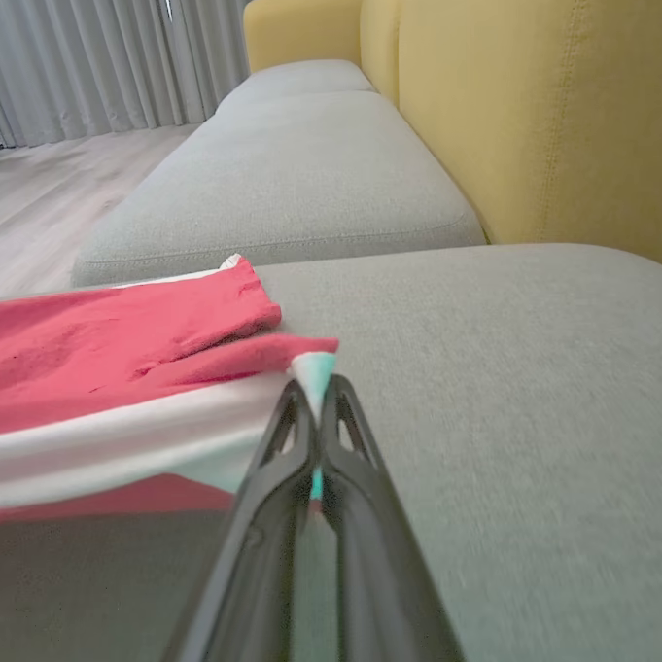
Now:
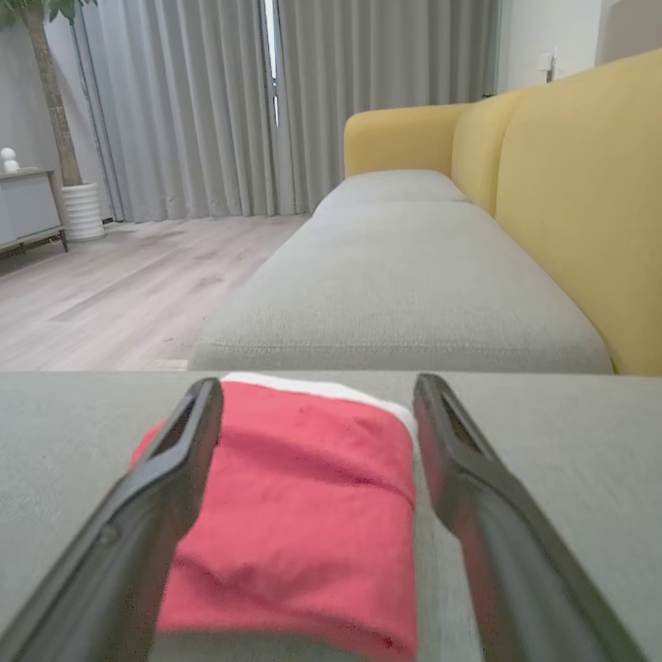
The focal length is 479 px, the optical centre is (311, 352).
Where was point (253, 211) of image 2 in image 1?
[159, 122]
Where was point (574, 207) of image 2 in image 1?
[454, 83]
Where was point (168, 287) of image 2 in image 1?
[71, 214]
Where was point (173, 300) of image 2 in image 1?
[77, 228]
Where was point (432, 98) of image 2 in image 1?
out of view
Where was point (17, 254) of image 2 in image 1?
out of view
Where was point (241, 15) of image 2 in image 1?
out of view
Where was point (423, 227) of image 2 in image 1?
[316, 120]
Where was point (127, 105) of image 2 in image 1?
out of view
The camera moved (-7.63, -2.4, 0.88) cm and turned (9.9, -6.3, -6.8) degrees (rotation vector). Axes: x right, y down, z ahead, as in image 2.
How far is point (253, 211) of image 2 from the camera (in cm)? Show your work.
Match in image 1: (159, 122)
Lens distortion: small
Without the rotation = (159, 122) rotated by (-9.9, 6.3, 6.8) degrees = (244, 209)
Shift in x = 244 - 253 = -9 px, too small to triangulate
Depth ≈ 378.2 cm
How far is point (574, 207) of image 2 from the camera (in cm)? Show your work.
Match in image 1: (454, 83)
Lens distortion: small
Without the rotation = (454, 83) rotated by (-9.9, 6.3, 6.8) degrees = (526, 195)
Shift in x = 526 - 574 = -48 px
Pixels from centre = 526 - 311 = 215 px
Depth = (focal length * move right - pixels from centre * move ahead) / shift = (479 * (-7.63) - 215 * 0.88) / (-48) = (-3654.77 - 189.2) / (-48) = -3843.97 / (-48) = 80.1 cm
